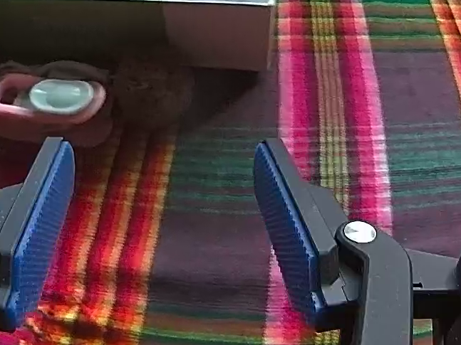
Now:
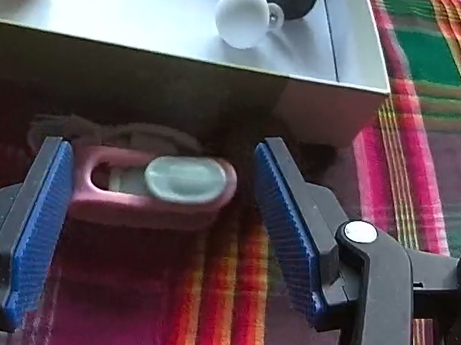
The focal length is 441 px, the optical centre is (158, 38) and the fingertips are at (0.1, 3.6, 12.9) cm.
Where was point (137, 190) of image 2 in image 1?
[28, 104]
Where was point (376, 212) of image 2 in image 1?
[296, 133]
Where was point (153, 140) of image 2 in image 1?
[65, 73]
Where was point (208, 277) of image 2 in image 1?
[110, 188]
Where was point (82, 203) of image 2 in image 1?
out of view
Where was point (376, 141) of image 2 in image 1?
[307, 64]
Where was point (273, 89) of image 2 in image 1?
[160, 15]
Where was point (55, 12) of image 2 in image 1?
out of view
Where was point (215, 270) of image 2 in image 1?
[118, 183]
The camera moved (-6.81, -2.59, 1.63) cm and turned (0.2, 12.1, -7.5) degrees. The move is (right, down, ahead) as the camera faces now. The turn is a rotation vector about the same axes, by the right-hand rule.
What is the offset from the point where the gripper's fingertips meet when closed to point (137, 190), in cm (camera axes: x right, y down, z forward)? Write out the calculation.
In image 1: (28, 104)
Lens distortion: small
Corrected for the turn = (28, 104) rotated by (-0.2, -12.1, 7.5) degrees = (-90, 86)
Parallax in x = -90 - 137 = -227 px
Pixels from centre = -90 - 158 = -248 px
Depth = (focal length * move right - pixels from centre * move ahead) / parallax = (441 * (-6.81) - (-248) * 1.63) / (-227) = (-3003.21 - (-404.24)) / (-227) = -2598.97 / (-227) = 11.4 cm
Right of the camera = (x - centre x) * depth / focal length = (137 - 158) * 11.4 / 441 = -0.5 cm
Down from the camera = (y - centre y) * depth / focal length = (190 - 38) * 11.4 / 441 = 3.9 cm
From the fingertips = (right, down, depth) - fingertips = (-0.5, 3.9, 11.4) - (0.1, 3.6, 12.9) = (-0.6, 0.3, -1.5) cm
If I closed now, would that point be between the fingertips? yes
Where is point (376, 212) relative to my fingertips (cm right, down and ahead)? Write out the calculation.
In image 1: (296, 133)
Lens distortion: too large to triangulate
Depth by eye ~ 13.9 cm
Right of the camera ~ 8.0 cm
Down from the camera ~ 6.4 cm
From the fingertips = (right, down, depth) - fingertips = (8.0, 6.4, 13.9) - (0.1, 3.6, 12.9) = (7.9, 2.8, 1.0) cm
If I closed now, would that point be between the fingertips? no
